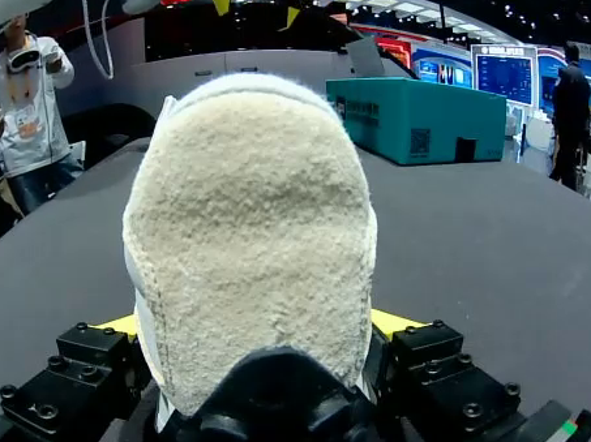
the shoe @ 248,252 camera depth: 4.8 cm
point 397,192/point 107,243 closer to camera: point 107,243
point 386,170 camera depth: 40.3 cm
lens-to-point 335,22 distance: 226.4 cm
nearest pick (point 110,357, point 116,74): point 110,357
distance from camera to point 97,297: 15.6 cm
